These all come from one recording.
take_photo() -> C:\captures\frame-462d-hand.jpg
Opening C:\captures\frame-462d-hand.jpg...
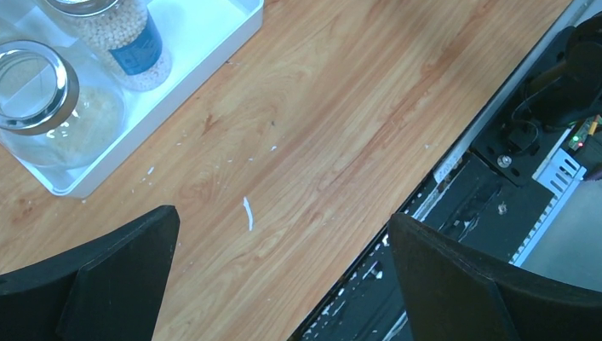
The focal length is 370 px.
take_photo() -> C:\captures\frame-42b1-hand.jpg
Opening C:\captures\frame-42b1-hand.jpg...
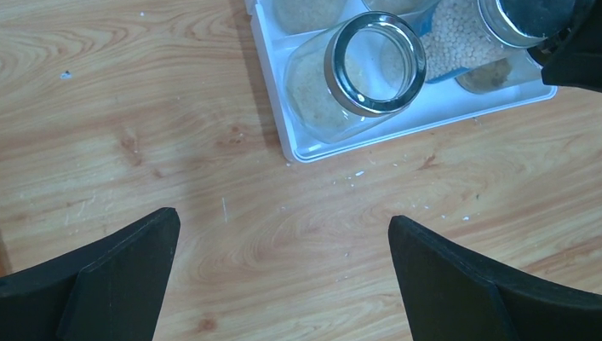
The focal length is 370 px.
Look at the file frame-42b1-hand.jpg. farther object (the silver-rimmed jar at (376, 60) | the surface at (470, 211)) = the surface at (470, 211)
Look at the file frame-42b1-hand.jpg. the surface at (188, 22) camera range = 12.7 inches
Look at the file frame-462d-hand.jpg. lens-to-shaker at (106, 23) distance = 10.0 inches
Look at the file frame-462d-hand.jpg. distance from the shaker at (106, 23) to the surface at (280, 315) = 11.4 inches
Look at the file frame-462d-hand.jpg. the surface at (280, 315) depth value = 14.0 inches
